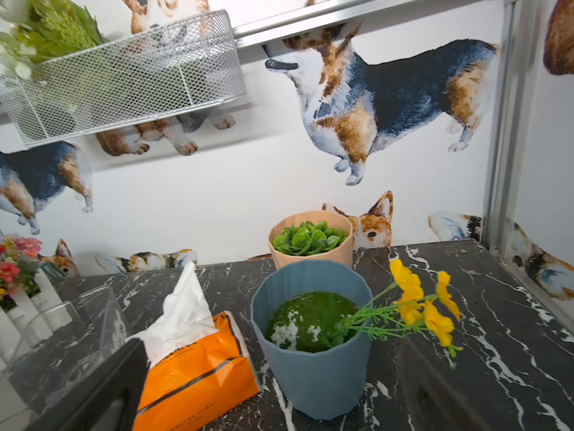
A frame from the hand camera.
The lateral and vertical move bringing the gripper in line with the orange pack is 9.1 cm to the left and 23.1 cm down.
The approach-axis offset between the TCP and the white tissue is 17.0 cm.
To be level with the orange pack, the gripper must still advance 12.2 cm.
Laterally, the white tissue lies away from the gripper tips by 11.6 cm to the left.
